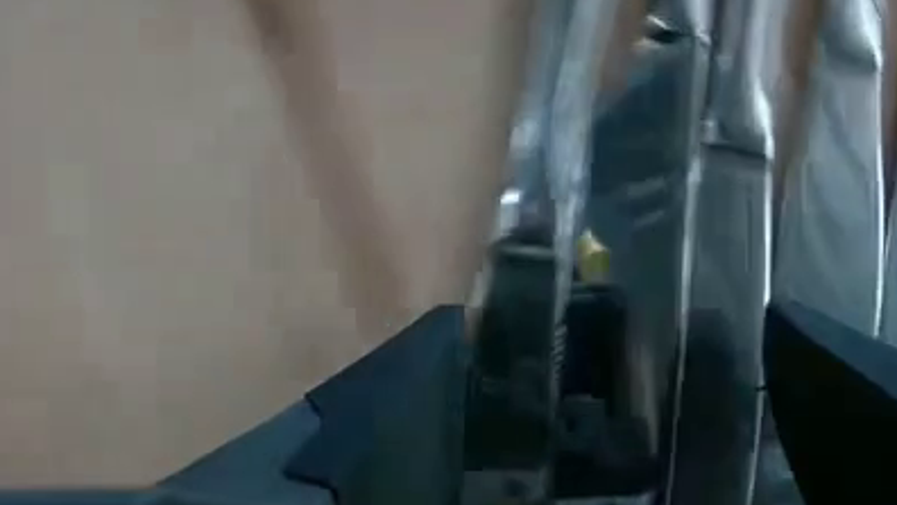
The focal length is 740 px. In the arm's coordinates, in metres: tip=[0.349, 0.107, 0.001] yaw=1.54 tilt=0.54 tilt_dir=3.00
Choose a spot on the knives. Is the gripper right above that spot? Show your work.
Knives: pixel (744, 91)
Going straight down, the gripper lands at: (616, 335)
Gap right in the image ~ 0.023 m
Gap up in the image ~ 0.042 m
Image right, in the arm's axes = (cos(yaw), sin(yaw)) = (cos(1.54), sin(1.54)) = (0.031, 1.000)
Image up, in the arm's axes = (-sin(yaw), cos(yaw)) = (-1.000, 0.031)
Move = gap right * image right + gap up * image up = 0.023 * (0.031, 1.000) + 0.042 * (-1.000, 0.031) = (-0.041, 0.024) m
Goal = tip + move = (0.349, 0.107) + (-0.041, 0.024) = (0.308, 0.131) m
Distance to move = sqrt((-0.041)**2 + 0.024**2) = 0.048 m
Lined up (within 0.02 m)? 0.048 >= 0.02, so no
